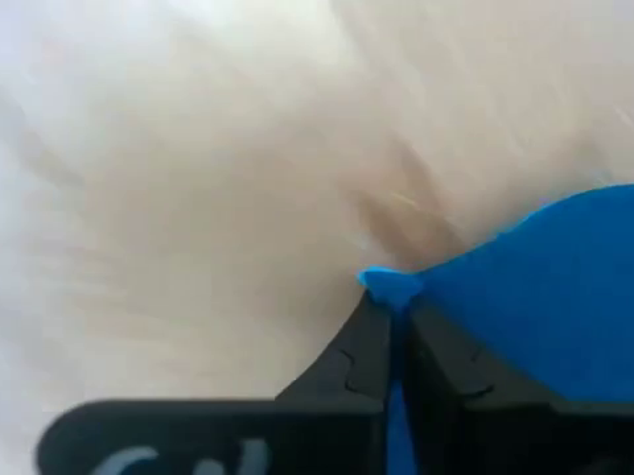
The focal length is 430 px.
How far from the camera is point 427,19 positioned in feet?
0.312

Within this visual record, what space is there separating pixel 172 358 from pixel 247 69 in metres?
0.071

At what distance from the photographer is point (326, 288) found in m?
0.110

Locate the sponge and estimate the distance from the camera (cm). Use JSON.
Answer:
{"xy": [598, 304], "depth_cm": 12.0}

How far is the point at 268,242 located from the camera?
10.5 cm

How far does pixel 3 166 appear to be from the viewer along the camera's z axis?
3.61 inches

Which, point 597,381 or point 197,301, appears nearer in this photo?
point 197,301

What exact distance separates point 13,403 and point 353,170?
96mm

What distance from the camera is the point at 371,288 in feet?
0.329

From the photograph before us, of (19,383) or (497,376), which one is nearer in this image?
(497,376)

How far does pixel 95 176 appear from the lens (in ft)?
0.311

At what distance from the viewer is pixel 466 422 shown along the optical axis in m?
0.056

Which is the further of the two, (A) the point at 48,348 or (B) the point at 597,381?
(B) the point at 597,381

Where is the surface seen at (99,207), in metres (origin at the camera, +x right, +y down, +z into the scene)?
(-0.047, -0.006, 0.097)

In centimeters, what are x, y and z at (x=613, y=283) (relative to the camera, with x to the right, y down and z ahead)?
(8.9, 1.4, 11.9)

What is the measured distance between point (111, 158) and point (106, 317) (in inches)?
1.45

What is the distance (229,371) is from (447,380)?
67 millimetres

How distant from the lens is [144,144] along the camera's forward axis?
9.4 centimetres
